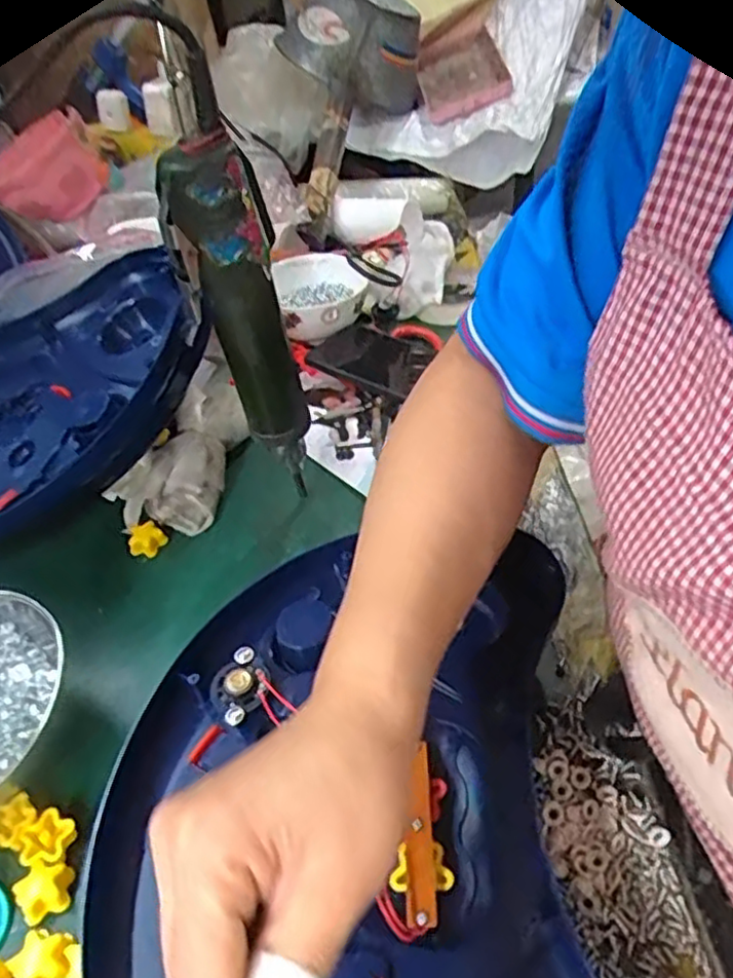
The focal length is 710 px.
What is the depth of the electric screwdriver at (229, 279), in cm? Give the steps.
Opposite edges: (185, 137), (304, 496)
Physical size across the view ≈ 22.1 cm
Size in the image = √((304 − 185)² + (496 − 137)²) = 378 px
Depth = focal length × physical size / size in the image = 710 × 22.1 / 378 = 41.5 cm
